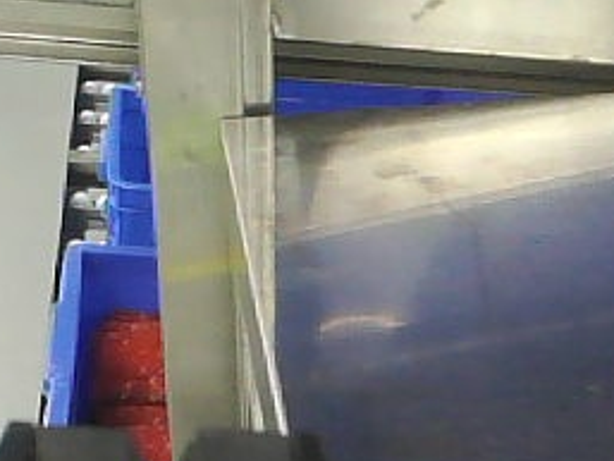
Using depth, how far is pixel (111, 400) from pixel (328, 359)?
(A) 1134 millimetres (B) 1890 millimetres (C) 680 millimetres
C
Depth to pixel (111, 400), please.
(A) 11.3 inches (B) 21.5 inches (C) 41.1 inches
C
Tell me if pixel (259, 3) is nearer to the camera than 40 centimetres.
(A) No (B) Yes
A
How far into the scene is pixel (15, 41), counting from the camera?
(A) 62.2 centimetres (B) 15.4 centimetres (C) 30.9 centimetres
A
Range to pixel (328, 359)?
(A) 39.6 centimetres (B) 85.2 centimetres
A
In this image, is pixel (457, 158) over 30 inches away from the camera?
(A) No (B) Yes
A
